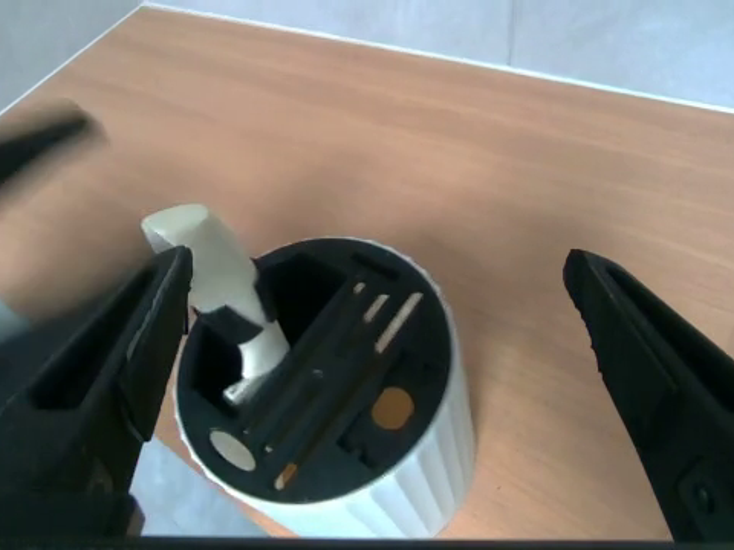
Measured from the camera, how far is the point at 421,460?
24.3 centimetres

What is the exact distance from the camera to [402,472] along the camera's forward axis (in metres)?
0.234

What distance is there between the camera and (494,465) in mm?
406

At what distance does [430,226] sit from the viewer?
1.820 ft

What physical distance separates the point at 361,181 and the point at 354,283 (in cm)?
36.1

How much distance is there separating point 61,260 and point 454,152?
1.742 feet

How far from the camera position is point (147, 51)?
0.888 metres

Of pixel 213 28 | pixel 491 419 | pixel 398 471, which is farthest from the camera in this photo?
pixel 213 28

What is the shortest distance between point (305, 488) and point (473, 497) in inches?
8.45

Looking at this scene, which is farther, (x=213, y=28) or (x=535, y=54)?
(x=213, y=28)

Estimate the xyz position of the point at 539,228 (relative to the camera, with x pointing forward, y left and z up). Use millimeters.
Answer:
(527, -178, 48)

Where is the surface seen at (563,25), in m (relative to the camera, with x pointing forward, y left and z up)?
(0.552, -0.214, 0.274)

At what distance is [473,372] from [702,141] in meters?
0.354

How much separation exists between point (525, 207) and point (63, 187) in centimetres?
66.9

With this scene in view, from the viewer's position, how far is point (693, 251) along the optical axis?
48.2 centimetres

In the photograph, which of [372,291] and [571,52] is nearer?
[372,291]

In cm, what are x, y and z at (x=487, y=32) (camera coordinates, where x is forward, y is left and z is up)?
(60.8, -14.5, 29.3)

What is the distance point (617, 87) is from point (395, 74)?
0.278 meters

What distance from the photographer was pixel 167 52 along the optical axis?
0.868 m

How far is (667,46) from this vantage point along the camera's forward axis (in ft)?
1.676

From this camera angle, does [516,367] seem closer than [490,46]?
Yes

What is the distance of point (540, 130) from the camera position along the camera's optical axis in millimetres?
593

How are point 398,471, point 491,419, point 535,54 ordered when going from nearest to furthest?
1. point 398,471
2. point 491,419
3. point 535,54
